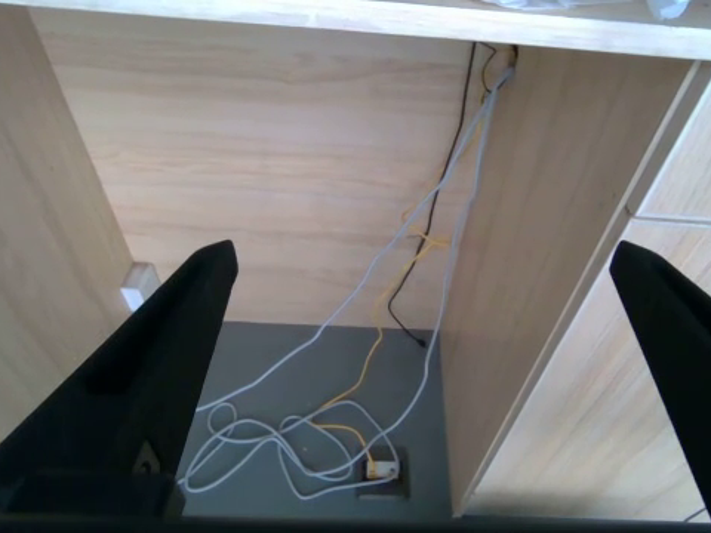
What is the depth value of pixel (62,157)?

94.0 cm

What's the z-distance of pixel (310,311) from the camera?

131.7 cm

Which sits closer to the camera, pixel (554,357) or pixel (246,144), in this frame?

pixel (554,357)

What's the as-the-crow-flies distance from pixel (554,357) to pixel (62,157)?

89.5 cm

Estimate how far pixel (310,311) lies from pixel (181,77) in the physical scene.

64.2 cm

